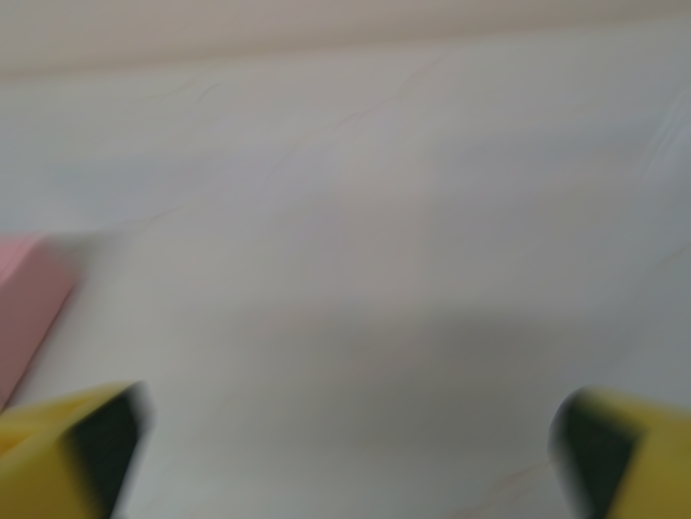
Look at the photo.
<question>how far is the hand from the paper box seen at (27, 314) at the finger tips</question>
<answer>22.8 centimeters</answer>
